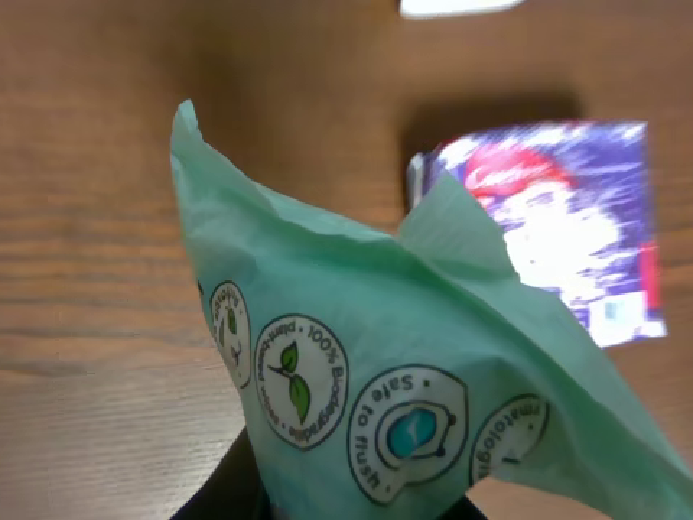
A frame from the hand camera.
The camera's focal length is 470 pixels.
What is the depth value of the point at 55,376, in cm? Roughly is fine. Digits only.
23
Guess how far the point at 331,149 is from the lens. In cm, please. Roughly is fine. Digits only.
26
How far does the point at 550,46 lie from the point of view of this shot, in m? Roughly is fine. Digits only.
0.30
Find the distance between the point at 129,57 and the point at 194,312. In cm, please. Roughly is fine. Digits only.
13
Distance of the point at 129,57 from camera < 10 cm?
no
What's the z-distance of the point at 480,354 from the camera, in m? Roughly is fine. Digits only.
0.06
